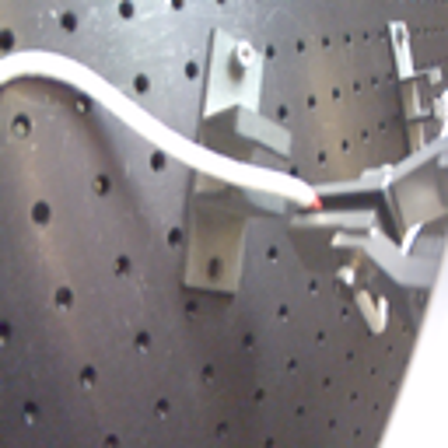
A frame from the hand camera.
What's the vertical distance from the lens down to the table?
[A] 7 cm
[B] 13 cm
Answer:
B
